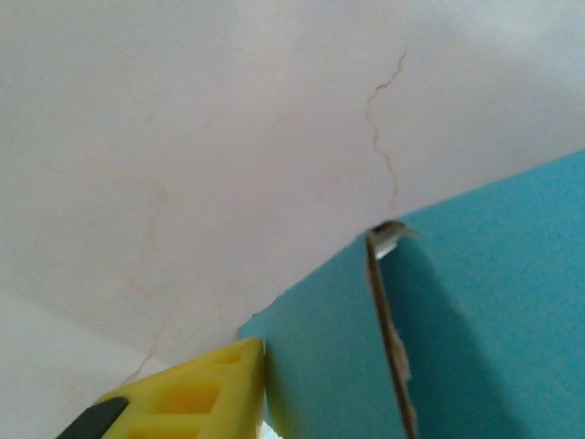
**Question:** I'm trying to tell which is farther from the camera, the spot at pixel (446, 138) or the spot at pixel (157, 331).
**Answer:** spot at pixel (446, 138)

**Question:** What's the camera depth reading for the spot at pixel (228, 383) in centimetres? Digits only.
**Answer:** 6.9

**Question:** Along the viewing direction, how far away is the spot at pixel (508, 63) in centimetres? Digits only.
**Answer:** 26.0

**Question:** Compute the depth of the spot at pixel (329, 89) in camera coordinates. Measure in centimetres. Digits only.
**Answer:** 21.5

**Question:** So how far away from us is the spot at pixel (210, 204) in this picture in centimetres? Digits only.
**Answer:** 17.2

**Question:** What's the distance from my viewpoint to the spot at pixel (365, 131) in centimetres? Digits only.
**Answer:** 20.8

